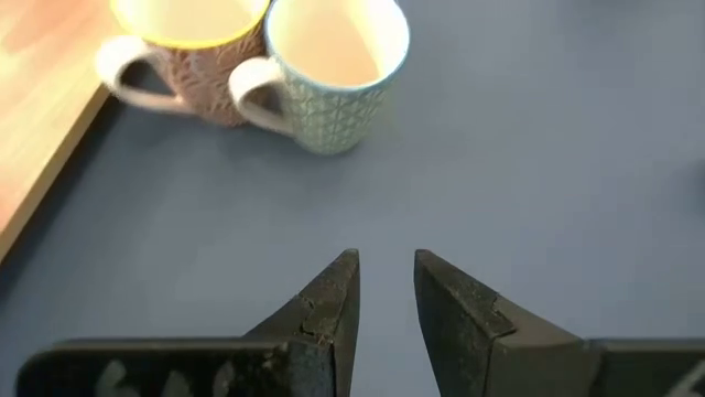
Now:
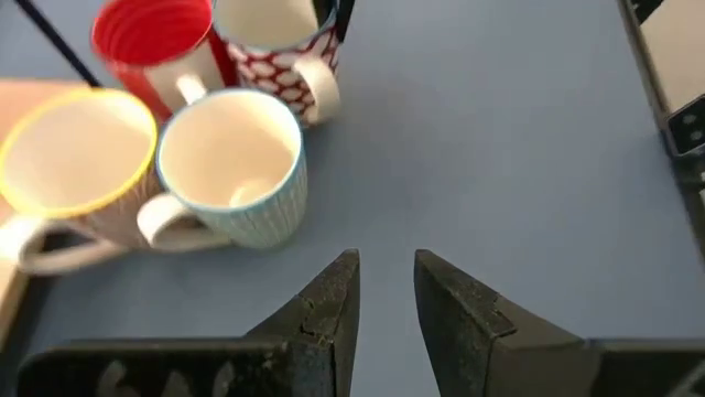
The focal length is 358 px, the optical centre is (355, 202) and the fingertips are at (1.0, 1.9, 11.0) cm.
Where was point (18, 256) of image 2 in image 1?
[115, 74]
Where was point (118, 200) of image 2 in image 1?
[221, 48]
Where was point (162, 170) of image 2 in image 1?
[269, 30]
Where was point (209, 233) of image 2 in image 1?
[279, 117]
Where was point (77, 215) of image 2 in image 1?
[180, 49]
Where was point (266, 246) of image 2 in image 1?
[325, 149]
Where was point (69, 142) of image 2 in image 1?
out of view
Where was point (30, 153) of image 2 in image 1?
out of view
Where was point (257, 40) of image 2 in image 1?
out of view
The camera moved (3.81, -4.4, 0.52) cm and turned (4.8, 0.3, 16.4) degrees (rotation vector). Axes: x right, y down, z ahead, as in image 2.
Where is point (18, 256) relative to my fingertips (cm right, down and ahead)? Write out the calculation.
Same point in image 1: (115, 74)
Lens distortion: small
Corrected for the turn = (115, 74) rotated by (-4.8, -0.3, -16.4) degrees = (95, 177)
Shift in y = 177 - 256 = -79 px
Pixels from centre = 177 - 202 = -25 px
Depth = (focal length * move down - pixels from centre * move ahead) / shift = (358 * (-4.4) - (-25) * 0.52) / (-79) = (-1575.2 - (-13)) / (-79) = -1562.2 / (-79) = 19.8 cm
Right of the camera ~ -18.9 cm
Down from the camera ~ 3.0 cm
Offset = (right, down, depth) - fingertips = (-18.9, 3.0, 19.8) - (1.0, 1.9, 11.0) = (-19.9, 1.1, 8.8) cm
Is that point where the fingertips would close? no
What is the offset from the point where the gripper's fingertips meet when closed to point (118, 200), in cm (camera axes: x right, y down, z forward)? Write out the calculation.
Same point in image 1: (221, 48)
Lens distortion: small
Corrected for the turn = (221, 48) rotated by (-4.8, -0.3, -16.4) degrees = (190, 124)
Shift in y = 124 - 200 = -76 px
Pixels from centre = 124 - 202 = -78 px
Depth = (focal length * move down - pixels from centre * move ahead) / shift = (358 * (-4.4) - (-78) * 0.52) / (-76) = (-1575.2 - (-40.56)) / (-76) = -1534.64 / (-76) = 20.2 cm
Right of the camera ~ -13.5 cm
Down from the camera ~ -0.1 cm
Offset = (right, down, depth) - fingertips = (-13.5, -0.1, 20.2) - (1.0, 1.9, 11.0) = (-14.5, -2.0, 9.2) cm
Is that point where the fingertips would close? no
